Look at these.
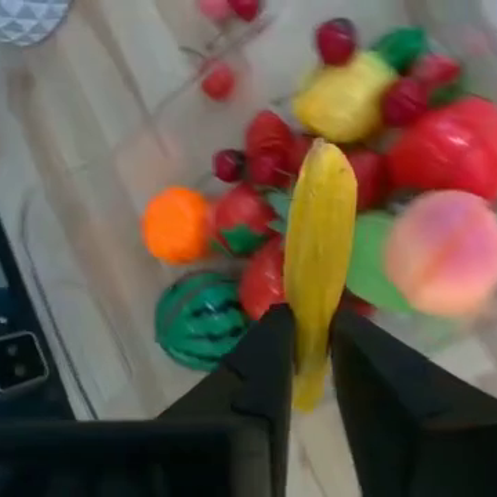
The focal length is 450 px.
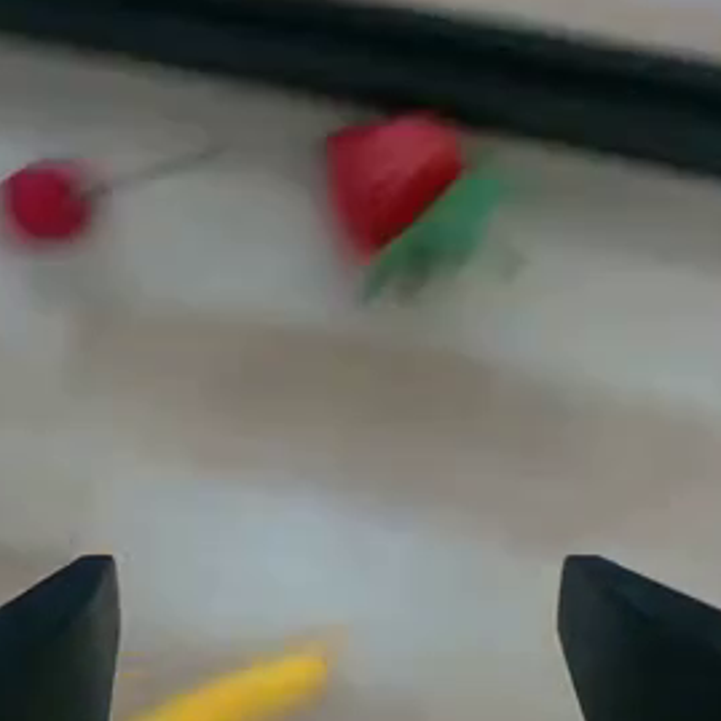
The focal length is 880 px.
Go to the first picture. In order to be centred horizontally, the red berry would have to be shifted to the left.
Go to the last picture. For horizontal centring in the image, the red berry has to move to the right.
